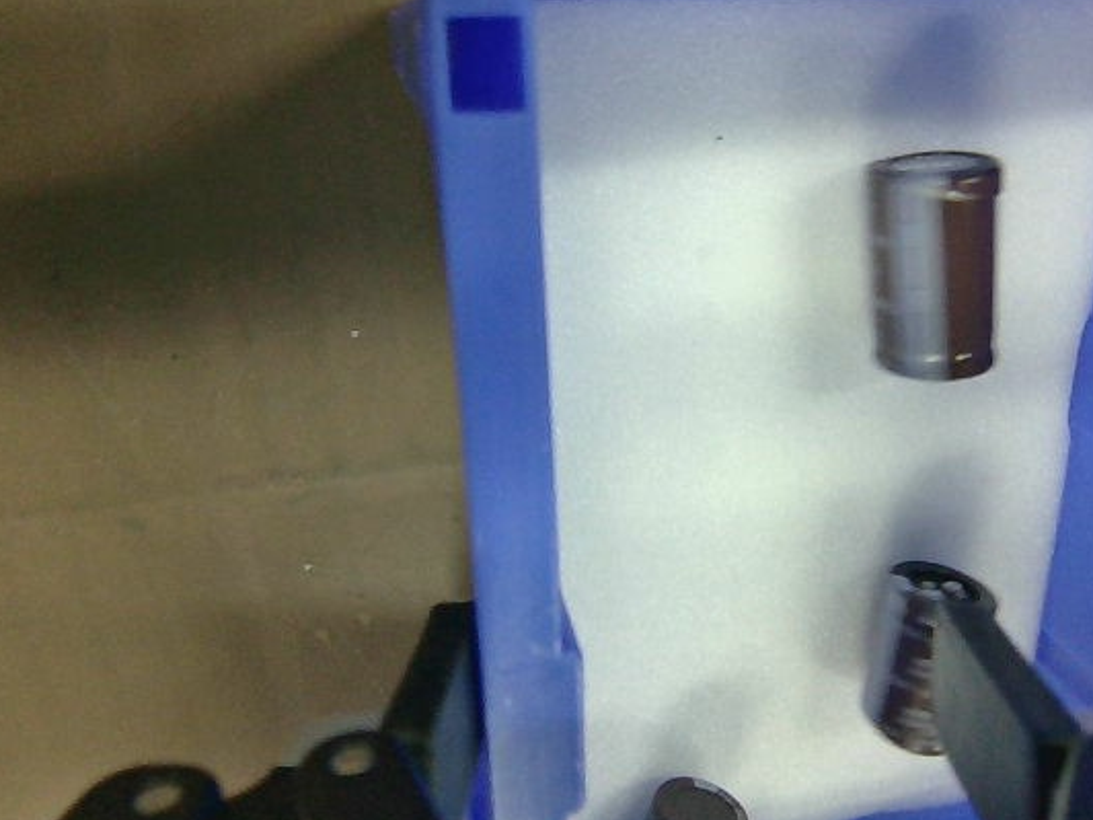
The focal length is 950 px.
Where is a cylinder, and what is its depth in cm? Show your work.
Position in the image: (931, 198)
Opposite edges: (933, 153), (933, 379)
Size in pixels = 379 - 153 = 226 px
Actual size ≈ 6.1 cm
Distance = focal length · actual size / size in pixels = 950 · 6.1 / 226 = 25.6 cm
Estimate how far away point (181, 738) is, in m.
0.298
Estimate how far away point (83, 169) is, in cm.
24.6
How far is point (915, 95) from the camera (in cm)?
25.9
